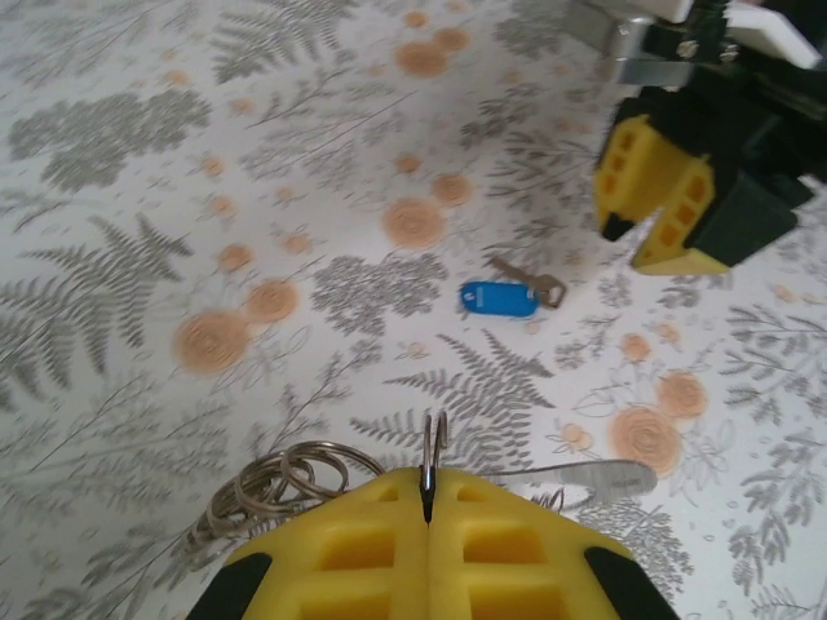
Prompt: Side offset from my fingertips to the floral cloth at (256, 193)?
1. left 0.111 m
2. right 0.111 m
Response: 1

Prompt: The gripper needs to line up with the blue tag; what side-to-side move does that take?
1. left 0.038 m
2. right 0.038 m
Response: 2

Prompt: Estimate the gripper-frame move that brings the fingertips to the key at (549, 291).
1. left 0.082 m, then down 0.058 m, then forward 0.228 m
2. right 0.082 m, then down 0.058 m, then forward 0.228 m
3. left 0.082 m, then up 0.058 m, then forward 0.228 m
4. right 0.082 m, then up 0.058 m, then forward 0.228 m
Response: 2

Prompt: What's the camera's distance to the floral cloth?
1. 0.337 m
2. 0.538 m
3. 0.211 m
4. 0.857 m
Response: 1

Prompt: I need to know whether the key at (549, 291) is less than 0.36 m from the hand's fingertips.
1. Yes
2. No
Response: 1

